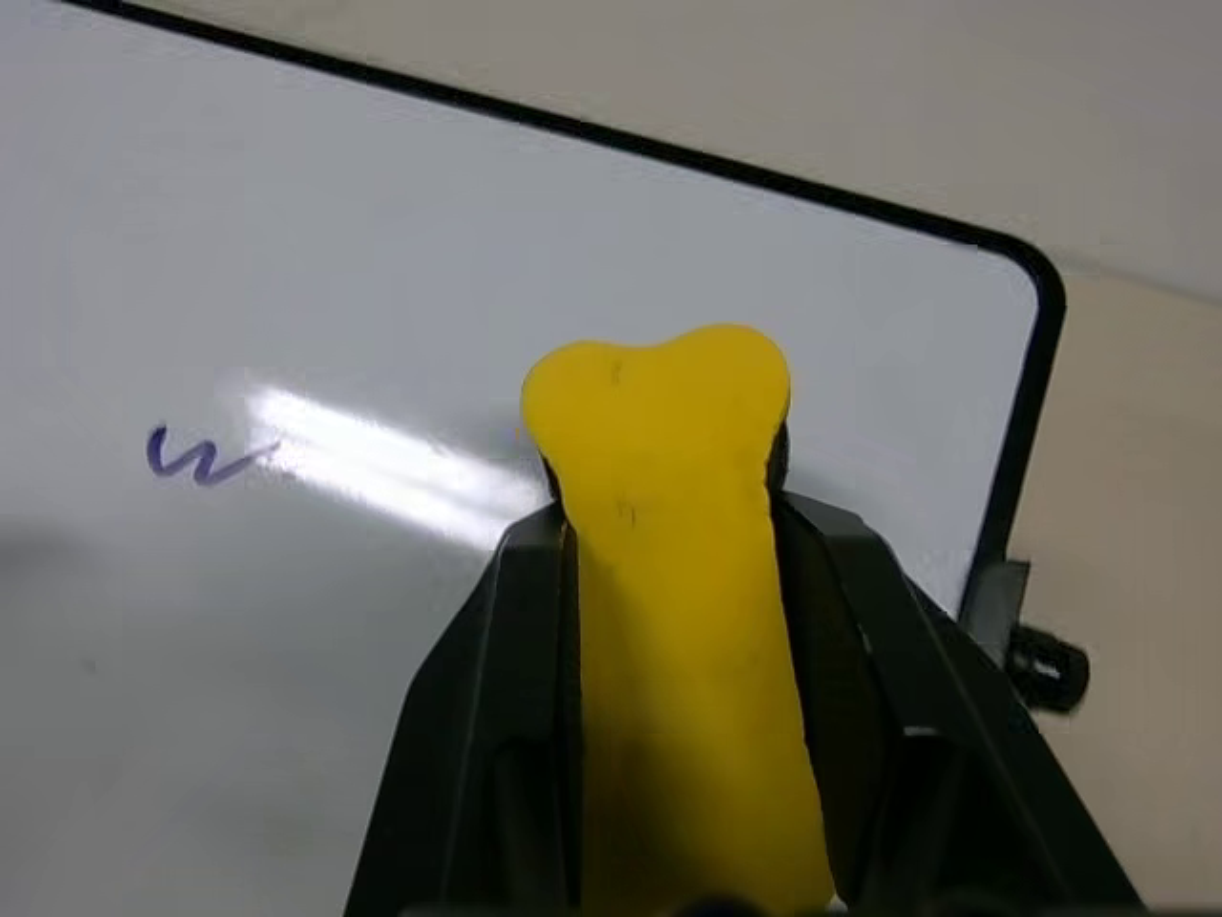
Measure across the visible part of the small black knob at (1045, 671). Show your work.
Actual size ≈ 1.2 cm
Edges: (1006, 660), (1087, 683)
Size in pixels = sqrt((1087 - 1006)^2 + (683 - 660)^2) = 84 px
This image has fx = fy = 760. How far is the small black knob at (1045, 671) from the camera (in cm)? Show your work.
Distance from the camera = focal length * actual size / size in pixels = 760 * 1.2 / 84 = 10.9 cm
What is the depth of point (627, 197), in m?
0.150
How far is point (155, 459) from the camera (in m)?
0.133
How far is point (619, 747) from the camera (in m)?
0.086
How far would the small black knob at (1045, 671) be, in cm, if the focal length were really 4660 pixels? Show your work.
Distance from the camera = focal length * actual size / size in pixels = 4660 * 1.2 / 84 = 66.6 cm
